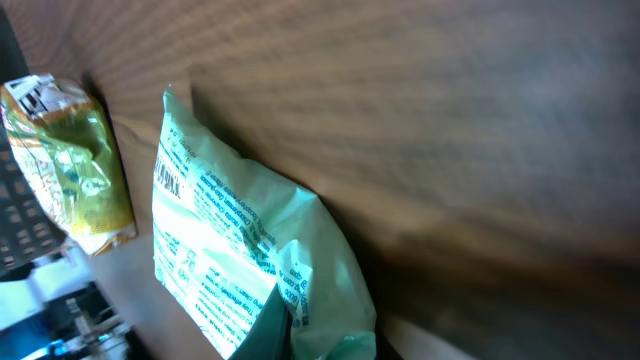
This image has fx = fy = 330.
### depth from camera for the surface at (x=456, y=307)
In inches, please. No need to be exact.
3

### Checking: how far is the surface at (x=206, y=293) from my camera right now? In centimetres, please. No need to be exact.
11

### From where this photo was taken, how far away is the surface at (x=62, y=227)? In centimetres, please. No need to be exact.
25

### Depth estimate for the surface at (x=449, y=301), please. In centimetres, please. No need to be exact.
8

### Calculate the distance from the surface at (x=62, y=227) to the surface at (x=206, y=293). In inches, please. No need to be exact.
8

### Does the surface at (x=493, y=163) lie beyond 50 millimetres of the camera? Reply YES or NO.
YES

